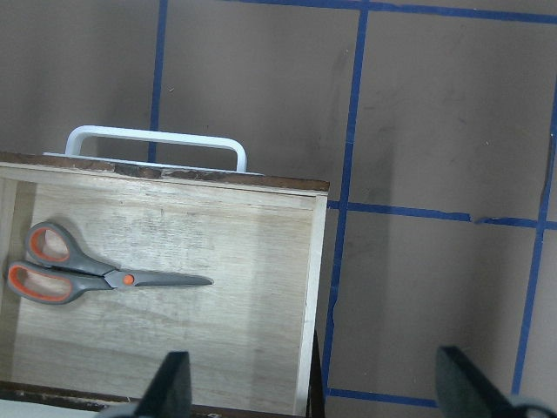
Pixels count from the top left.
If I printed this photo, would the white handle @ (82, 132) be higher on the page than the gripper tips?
Yes.
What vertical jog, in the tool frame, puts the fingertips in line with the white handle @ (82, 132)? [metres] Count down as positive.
-0.109
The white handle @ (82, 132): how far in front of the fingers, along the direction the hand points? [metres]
0.228
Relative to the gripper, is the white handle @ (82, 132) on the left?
Yes.
